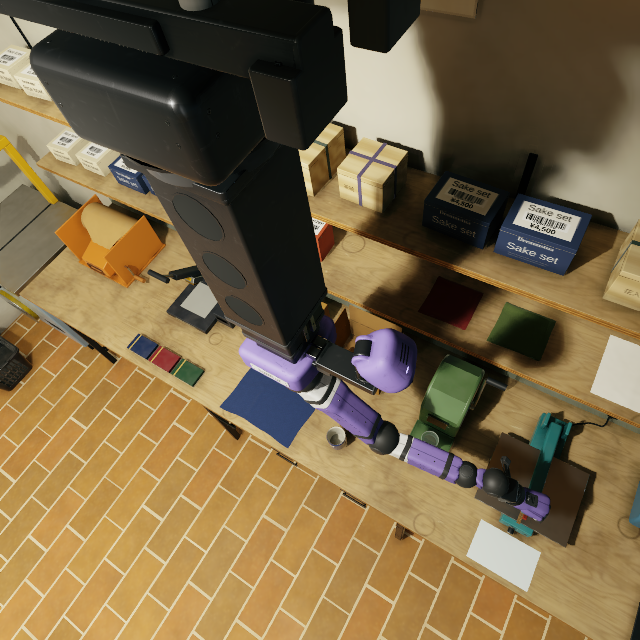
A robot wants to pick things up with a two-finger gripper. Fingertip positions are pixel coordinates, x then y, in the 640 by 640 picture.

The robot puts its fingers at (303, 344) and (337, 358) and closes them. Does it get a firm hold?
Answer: No

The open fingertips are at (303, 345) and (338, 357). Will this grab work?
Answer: No

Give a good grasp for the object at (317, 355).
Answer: [[308, 364], [331, 337]]

